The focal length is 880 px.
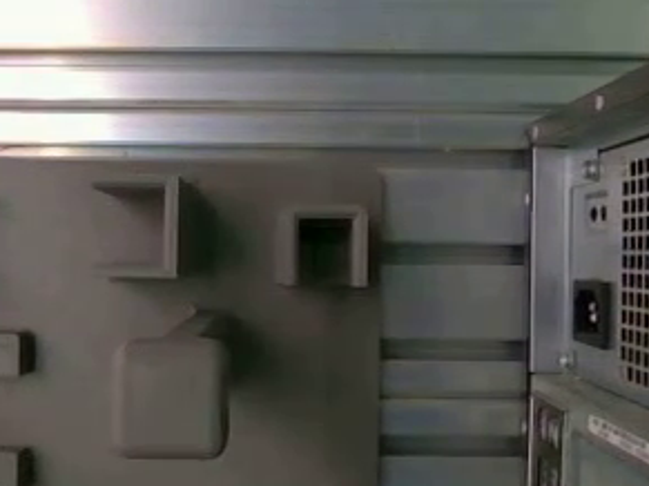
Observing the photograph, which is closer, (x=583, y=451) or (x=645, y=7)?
(x=583, y=451)

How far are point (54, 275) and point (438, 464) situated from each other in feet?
0.580

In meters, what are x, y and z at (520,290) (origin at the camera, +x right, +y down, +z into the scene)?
(0.081, 0.020, 0.371)

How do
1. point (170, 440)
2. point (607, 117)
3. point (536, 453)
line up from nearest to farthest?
1. point (170, 440)
2. point (607, 117)
3. point (536, 453)

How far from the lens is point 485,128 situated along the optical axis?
373mm

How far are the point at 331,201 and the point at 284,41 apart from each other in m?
0.071

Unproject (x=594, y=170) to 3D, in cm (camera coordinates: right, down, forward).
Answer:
(9.9, -2.7, 33.1)

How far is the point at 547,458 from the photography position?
1.120 ft

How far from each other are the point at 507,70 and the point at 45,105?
7.65 inches

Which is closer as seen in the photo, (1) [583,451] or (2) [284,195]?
(1) [583,451]

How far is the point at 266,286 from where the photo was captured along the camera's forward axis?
36.1cm

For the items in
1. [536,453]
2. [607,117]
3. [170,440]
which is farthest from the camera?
[536,453]

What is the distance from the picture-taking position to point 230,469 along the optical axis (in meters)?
0.359

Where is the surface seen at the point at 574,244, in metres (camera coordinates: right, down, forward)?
(0.099, 0.000, 0.356)

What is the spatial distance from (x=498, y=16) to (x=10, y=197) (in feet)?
0.711

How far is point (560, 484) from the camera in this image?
12.37 inches

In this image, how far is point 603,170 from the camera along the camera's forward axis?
0.325 meters

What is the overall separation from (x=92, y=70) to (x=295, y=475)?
189 mm

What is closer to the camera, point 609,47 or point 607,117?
point 607,117

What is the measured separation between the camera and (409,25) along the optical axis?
37.2 centimetres

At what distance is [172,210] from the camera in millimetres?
321

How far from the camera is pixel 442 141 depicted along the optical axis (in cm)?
37.2

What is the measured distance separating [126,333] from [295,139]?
0.350ft
